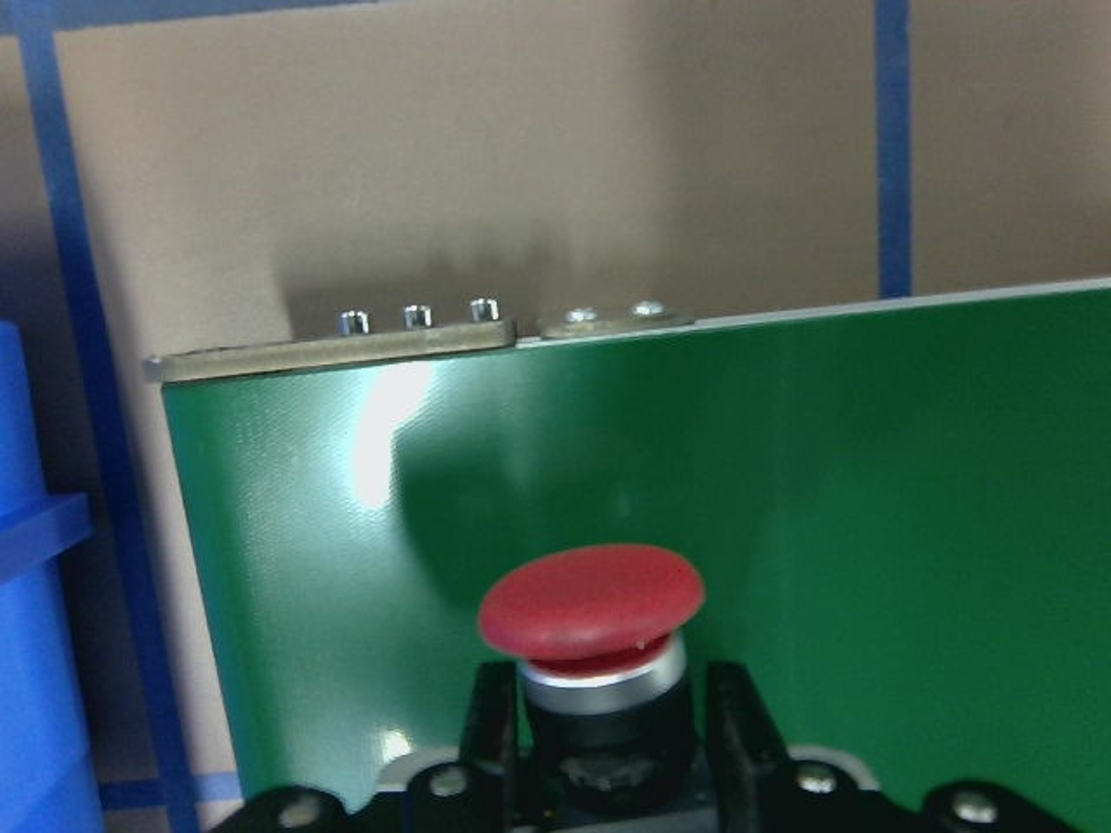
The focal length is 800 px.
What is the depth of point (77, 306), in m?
0.237
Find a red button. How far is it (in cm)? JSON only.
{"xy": [584, 603], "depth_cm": 14.5}
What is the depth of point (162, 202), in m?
0.233
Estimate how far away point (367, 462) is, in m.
0.177
